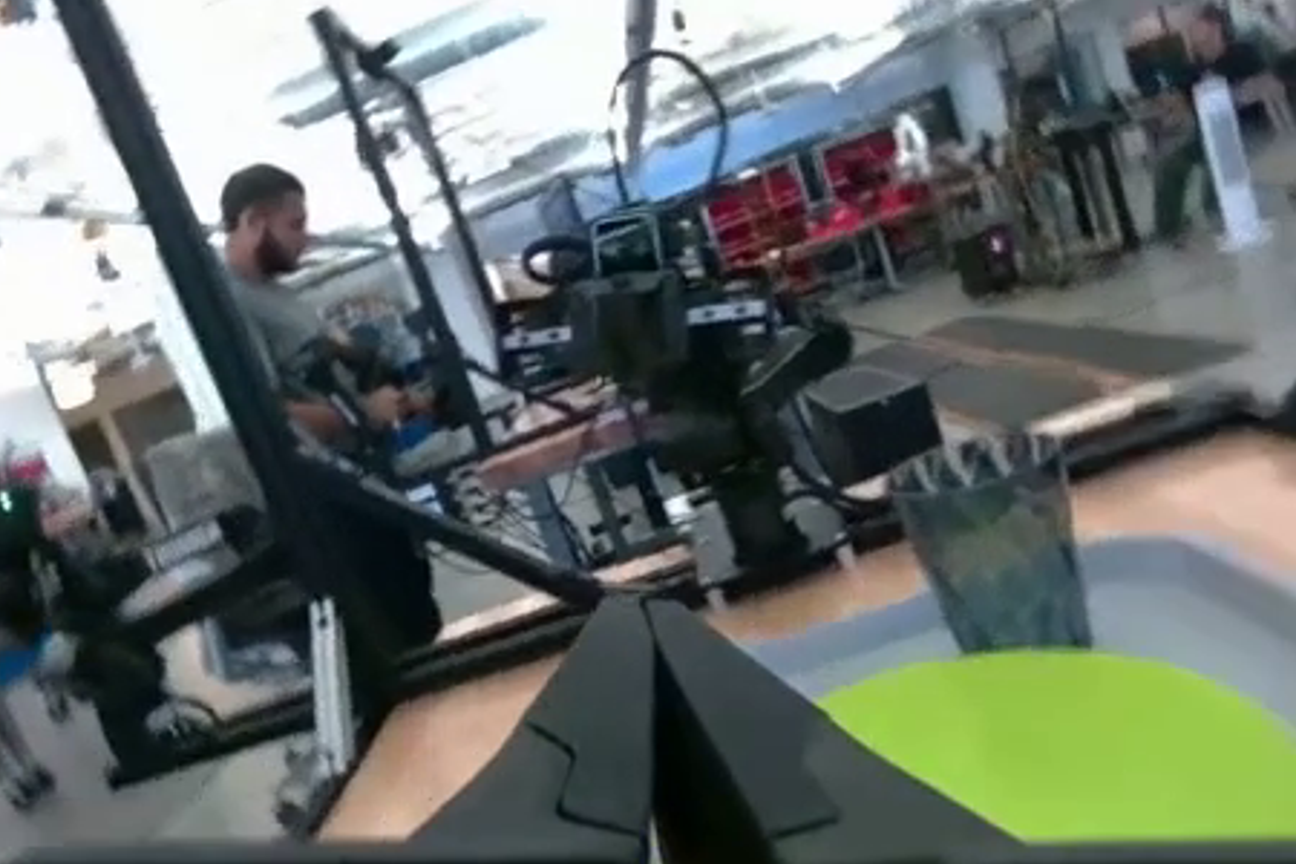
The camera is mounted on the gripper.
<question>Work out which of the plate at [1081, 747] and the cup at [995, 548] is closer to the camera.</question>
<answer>The plate.</answer>
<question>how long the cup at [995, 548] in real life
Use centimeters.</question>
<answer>11.6 centimeters.</answer>
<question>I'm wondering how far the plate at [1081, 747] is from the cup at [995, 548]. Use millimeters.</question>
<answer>113 millimeters.</answer>
